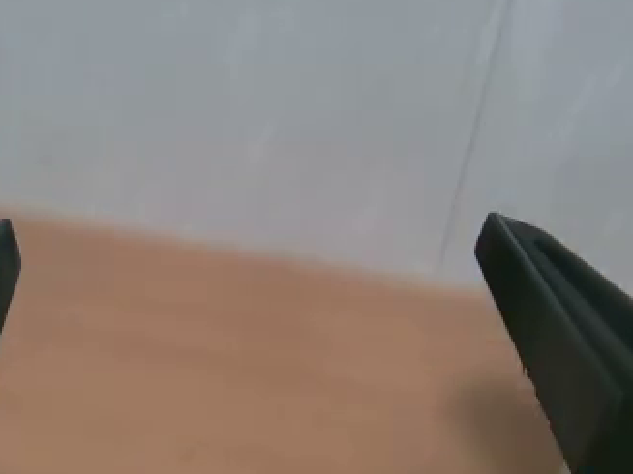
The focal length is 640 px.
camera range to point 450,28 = 95 centimeters
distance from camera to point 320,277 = 99 centimeters
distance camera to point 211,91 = 99 centimeters
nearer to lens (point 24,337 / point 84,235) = Point 24,337
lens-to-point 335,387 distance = 73 centimeters
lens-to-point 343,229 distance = 108 centimeters
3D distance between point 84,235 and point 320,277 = 38 centimeters
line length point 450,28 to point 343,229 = 34 centimeters
